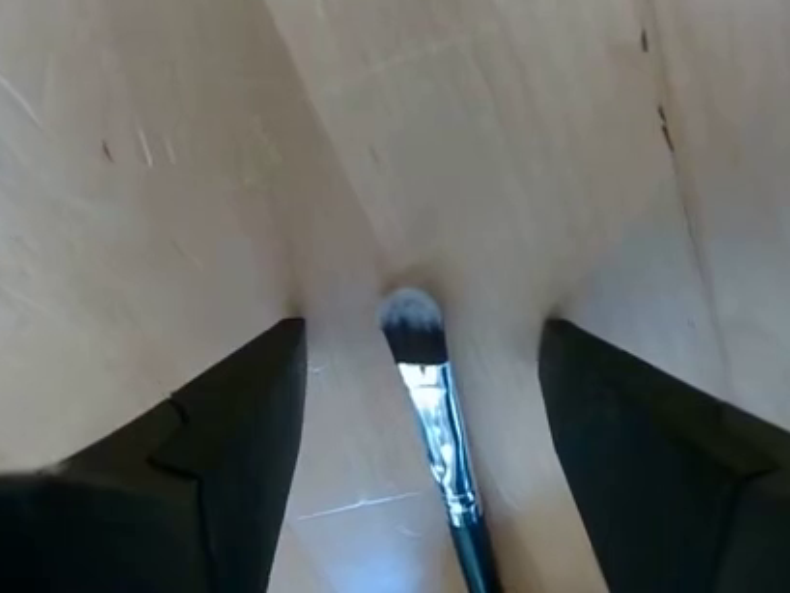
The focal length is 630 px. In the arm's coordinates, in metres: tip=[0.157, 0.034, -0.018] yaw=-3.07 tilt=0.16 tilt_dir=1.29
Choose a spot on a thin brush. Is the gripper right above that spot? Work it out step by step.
Thin brush: pixel (410, 313)
Going straight down, the gripper lands at: (432, 348)
Gap right in the picture ≈ -0.003 m
Gap up in the picture ≈ 0.007 m
Picture right, in the arm's axes = (cos(yaw), sin(yaw)) = (cos(-3.07), sin(-3.07)) = (-0.997, -0.072)
Picture up, in the arm's axes = (-sin(yaw), cos(yaw)) = (0.072, -0.997)
Move = gap right × picture right + gap up × picture up = -0.003 × (-0.997, -0.072) + 0.007 × (0.072, -0.997) = (0.003, -0.007) m
Target = tip + move = (0.157, 0.034) + (0.003, -0.007) = (0.160, 0.027) m
Length of the move = √(0.003² + (-0.007)²) = 0.008 m
Lined up (within 0.02 m)? 0.008 < 0.02, so yes
